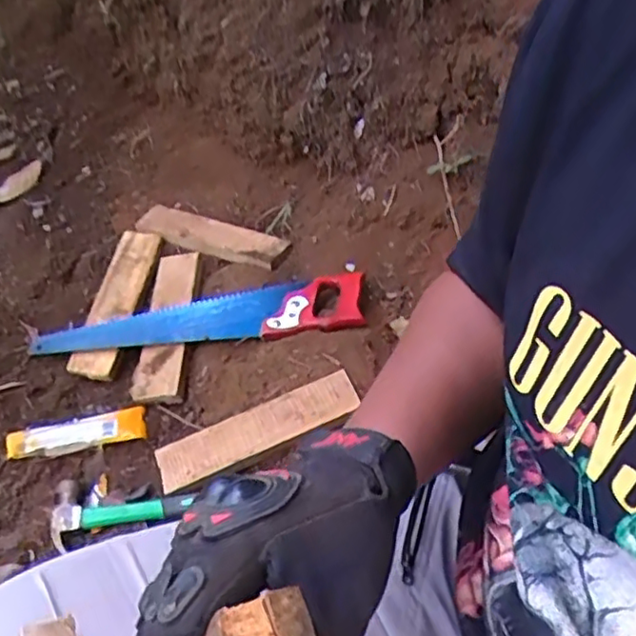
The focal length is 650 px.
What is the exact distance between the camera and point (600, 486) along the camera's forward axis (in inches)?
10.89

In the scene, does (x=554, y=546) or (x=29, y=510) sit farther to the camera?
(x=29, y=510)

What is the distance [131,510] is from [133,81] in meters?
0.790

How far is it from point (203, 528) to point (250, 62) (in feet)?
2.719

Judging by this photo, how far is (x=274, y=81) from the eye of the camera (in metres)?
0.966

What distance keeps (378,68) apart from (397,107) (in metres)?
0.061

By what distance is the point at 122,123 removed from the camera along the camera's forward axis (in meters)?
1.171

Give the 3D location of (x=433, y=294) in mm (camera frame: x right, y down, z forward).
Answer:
(88, -18, 494)

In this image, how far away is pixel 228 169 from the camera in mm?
1046

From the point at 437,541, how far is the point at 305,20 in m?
0.755

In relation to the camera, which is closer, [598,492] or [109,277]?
[598,492]

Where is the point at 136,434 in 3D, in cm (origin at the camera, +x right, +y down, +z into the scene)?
(-22.6, 14.5, 80.7)

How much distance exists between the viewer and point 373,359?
80.5 cm

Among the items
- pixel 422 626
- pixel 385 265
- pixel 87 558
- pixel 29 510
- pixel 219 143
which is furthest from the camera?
pixel 219 143

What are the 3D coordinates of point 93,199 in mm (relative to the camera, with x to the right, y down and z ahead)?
(-387, -205, 1117)

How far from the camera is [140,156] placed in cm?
109.6

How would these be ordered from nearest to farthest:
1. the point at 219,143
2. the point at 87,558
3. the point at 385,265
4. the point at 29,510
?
the point at 87,558 → the point at 29,510 → the point at 385,265 → the point at 219,143

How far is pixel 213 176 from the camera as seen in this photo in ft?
3.447

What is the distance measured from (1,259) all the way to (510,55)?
851 millimetres

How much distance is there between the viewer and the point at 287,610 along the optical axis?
0.243m

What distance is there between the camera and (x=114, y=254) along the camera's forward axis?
0.997 metres

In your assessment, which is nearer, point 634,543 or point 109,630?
point 634,543

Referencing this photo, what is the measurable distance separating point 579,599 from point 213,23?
3.120ft
